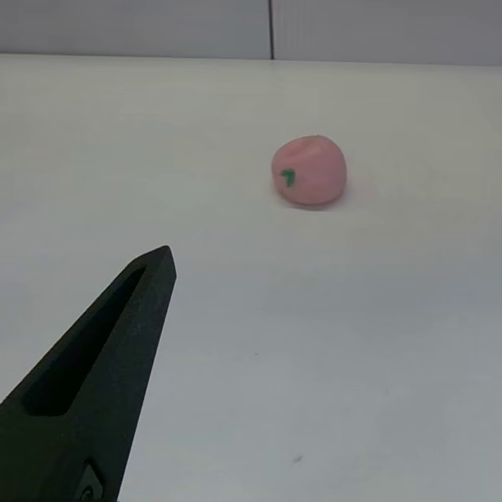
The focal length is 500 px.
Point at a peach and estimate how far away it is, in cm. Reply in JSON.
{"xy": [309, 170], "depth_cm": 40.8}
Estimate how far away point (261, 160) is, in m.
0.483
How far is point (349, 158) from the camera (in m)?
0.487
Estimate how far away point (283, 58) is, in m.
0.675
